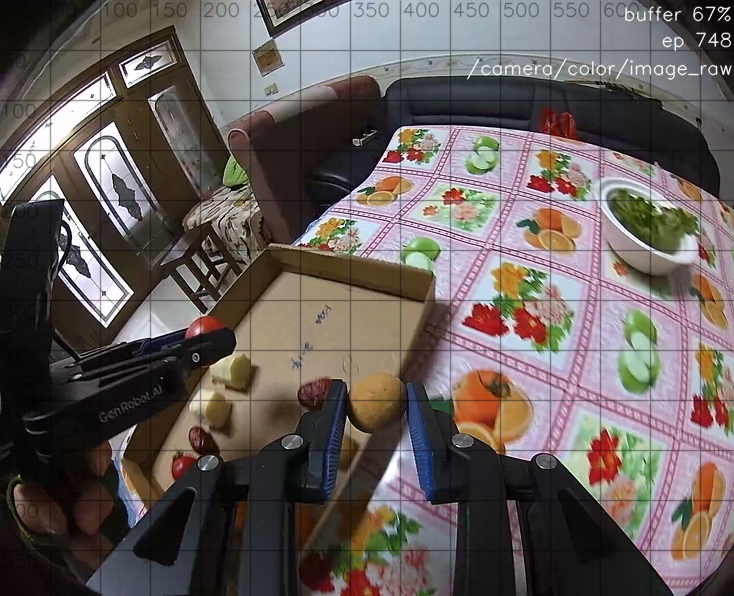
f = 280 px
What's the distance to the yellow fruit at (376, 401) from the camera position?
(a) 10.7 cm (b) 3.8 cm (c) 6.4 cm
(a) 10.7 cm
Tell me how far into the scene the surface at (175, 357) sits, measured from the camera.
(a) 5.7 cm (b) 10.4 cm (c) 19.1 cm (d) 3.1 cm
(b) 10.4 cm
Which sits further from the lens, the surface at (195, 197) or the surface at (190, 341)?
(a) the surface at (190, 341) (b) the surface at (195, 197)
(b) the surface at (195, 197)
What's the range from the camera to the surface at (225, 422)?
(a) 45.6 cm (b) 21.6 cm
(b) 21.6 cm
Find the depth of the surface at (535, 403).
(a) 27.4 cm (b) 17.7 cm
(b) 17.7 cm
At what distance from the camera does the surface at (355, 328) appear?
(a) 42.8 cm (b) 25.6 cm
(b) 25.6 cm
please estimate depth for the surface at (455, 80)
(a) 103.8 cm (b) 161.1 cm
(a) 103.8 cm
